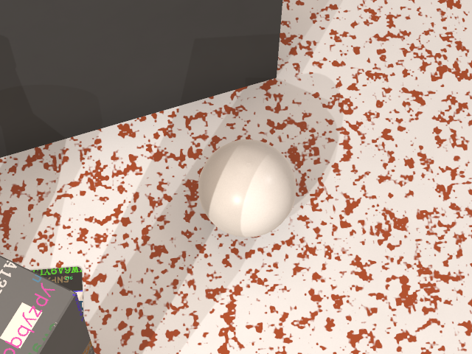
Q: Tell me the distance from the viewpoint to the ball at x=247, y=188. (in meters) Format: JSON
A: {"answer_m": 0.635}
Q: Is the point at x=262, y=249 less than 0.47m away from where the picture was taken? Format: JSON
A: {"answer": false}
Q: camera distance: the point at x=280, y=293 less than the point at x=1, y=286? Format: JSON
A: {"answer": false}
Q: Say the depth of the point at x=206, y=313. (in meters) Format: JSON
A: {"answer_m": 0.657}
Q: What's the distance between the point at x=280, y=293 and the ball at x=247, y=188? (in meters) Format: JSON
A: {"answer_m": 0.070}
